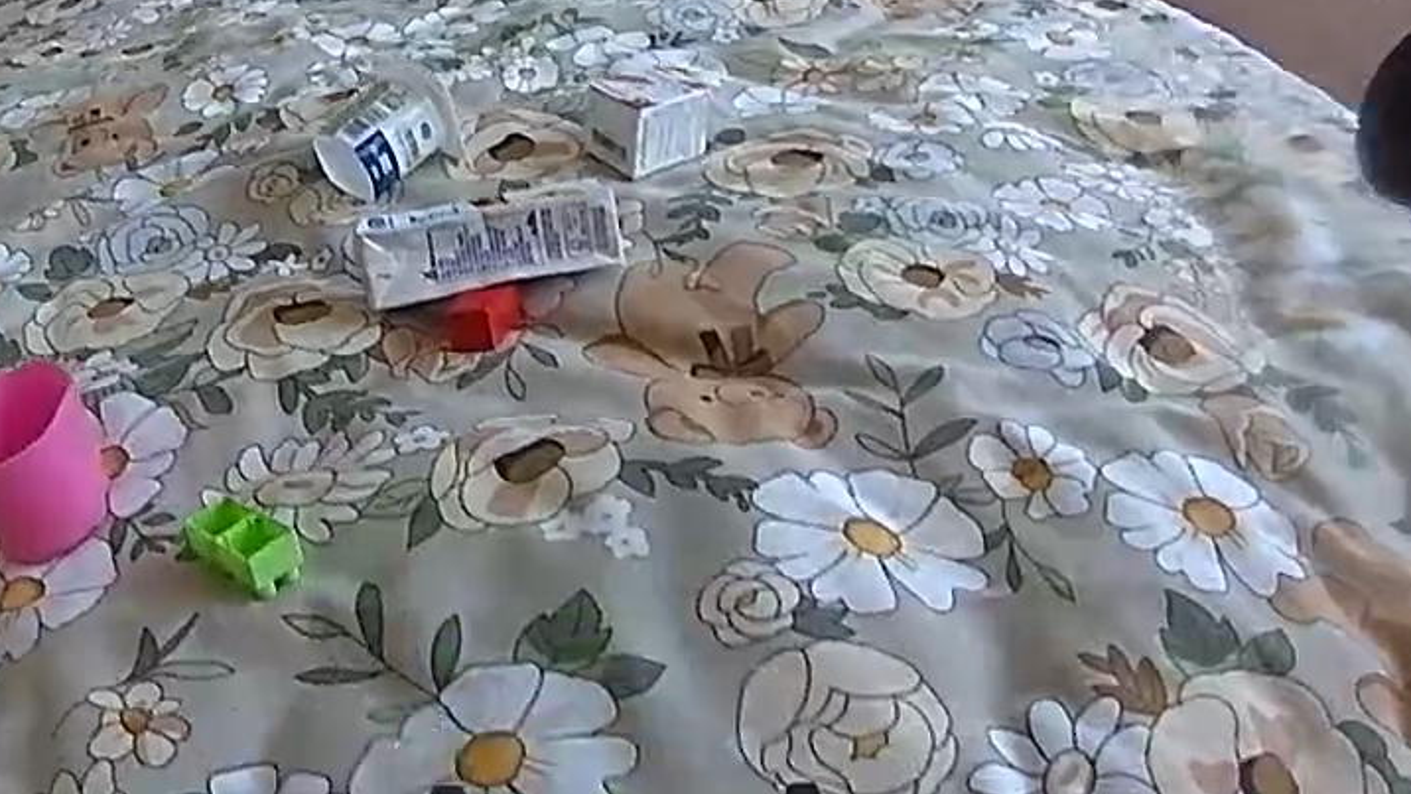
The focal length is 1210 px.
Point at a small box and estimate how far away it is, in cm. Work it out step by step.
Location: (647, 123)
Opposite edges: (586, 125), (714, 125)
Apparent span = 714 - 586 = 128 px
Real span: about 7.2 cm
Distance = focal length * real span / apparent span = 1210 * 7.2 / 128 = 68.1 cm
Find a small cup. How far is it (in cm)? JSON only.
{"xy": [24, 460], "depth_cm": 41.0}
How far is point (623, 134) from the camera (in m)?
0.636
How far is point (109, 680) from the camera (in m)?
0.381
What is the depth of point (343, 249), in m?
0.596
